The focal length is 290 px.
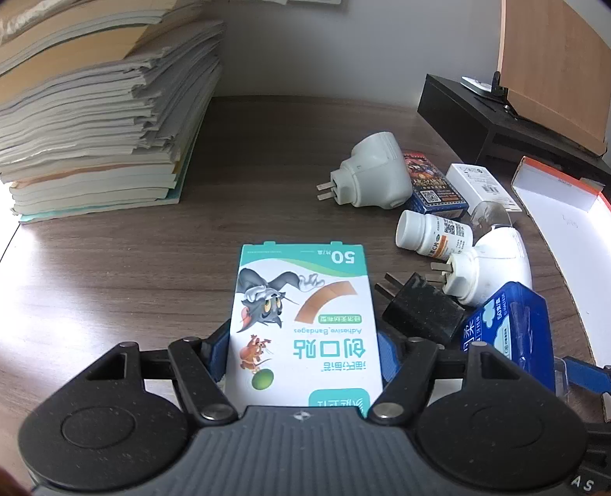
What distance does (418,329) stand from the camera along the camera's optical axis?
15.7 cm

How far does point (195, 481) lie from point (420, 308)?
0.153m

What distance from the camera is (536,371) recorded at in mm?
102

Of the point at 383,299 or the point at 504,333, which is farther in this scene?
the point at 383,299

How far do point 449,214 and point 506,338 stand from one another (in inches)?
5.86

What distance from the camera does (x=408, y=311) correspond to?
0.160 meters

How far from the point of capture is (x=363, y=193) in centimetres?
22.2

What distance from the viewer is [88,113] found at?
14.5 centimetres

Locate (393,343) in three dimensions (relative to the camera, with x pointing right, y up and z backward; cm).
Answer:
(3.5, -3.8, -10.8)

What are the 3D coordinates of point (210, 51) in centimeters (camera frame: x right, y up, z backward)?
(-12.8, 27.0, -31.5)

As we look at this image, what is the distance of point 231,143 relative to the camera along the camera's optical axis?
1.007 ft

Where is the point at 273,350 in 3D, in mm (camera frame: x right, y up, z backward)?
(-14, -44, -117)

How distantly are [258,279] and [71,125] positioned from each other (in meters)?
0.183

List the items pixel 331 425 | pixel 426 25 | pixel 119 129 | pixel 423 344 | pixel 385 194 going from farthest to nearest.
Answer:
pixel 426 25
pixel 385 194
pixel 119 129
pixel 423 344
pixel 331 425

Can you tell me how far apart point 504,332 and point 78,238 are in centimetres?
31.9

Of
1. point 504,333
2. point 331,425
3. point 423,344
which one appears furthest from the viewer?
point 504,333

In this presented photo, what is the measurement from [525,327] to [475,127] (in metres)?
0.289

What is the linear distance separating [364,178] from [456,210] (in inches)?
3.95

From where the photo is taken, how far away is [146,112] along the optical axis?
157mm

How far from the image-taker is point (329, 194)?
24.1 centimetres

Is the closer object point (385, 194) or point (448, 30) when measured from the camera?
point (385, 194)

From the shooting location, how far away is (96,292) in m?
0.168
